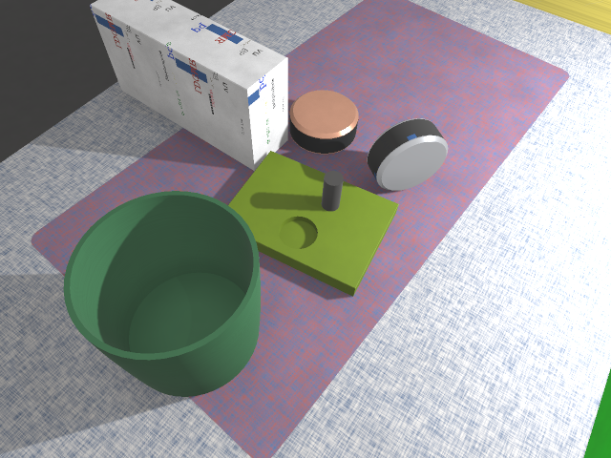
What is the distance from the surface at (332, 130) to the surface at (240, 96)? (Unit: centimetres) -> 12.8
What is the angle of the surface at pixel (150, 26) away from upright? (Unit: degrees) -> 90
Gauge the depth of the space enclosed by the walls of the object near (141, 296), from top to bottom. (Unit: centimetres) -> 12.1
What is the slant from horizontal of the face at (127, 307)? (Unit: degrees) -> 86
